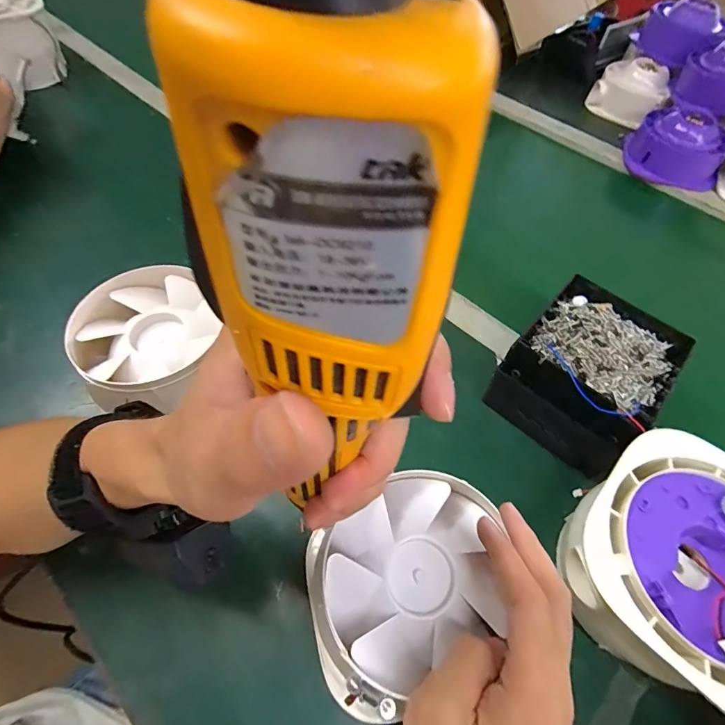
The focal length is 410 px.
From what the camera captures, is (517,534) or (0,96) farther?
(0,96)

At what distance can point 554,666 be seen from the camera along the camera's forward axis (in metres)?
0.18

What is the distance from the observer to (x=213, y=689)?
287mm

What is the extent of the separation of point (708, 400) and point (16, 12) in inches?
57.62

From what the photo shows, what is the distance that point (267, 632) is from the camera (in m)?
0.31

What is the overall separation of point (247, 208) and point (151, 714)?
1.153ft

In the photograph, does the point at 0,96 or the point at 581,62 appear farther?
the point at 581,62

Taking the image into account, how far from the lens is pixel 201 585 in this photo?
1.014ft

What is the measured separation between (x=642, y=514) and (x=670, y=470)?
0.129 feet

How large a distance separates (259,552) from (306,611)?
5.5 centimetres

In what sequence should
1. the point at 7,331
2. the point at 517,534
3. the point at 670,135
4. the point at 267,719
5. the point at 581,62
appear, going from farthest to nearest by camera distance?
the point at 581,62, the point at 670,135, the point at 7,331, the point at 267,719, the point at 517,534

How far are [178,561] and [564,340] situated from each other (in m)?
0.35

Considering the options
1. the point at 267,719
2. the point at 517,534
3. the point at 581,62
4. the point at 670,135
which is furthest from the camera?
the point at 581,62

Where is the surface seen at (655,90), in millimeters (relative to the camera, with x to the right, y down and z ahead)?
(480, -445, 644)

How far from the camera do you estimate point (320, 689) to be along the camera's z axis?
0.956 ft

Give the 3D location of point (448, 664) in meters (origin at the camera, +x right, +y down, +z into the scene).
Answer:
(0.041, 0.140, 0.196)

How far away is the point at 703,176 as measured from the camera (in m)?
0.58

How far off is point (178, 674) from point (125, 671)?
0.107 feet

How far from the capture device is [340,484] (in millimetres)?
140

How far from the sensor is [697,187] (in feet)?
1.94

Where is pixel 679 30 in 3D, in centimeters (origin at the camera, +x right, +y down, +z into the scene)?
(54.3, -56.9, 66.9)

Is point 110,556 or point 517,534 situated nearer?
point 517,534

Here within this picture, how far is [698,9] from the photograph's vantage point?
642 millimetres
